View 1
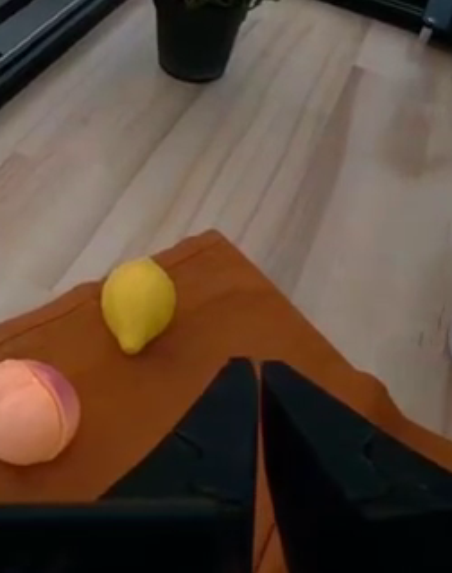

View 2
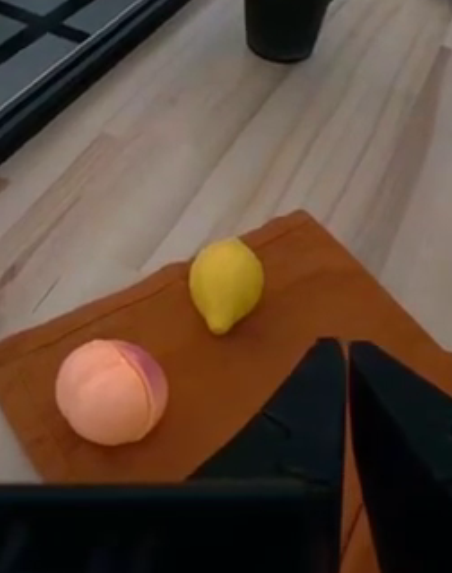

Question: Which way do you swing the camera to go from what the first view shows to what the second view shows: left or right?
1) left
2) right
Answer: 1) left

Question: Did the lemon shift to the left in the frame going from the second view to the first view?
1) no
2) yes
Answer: 2) yes

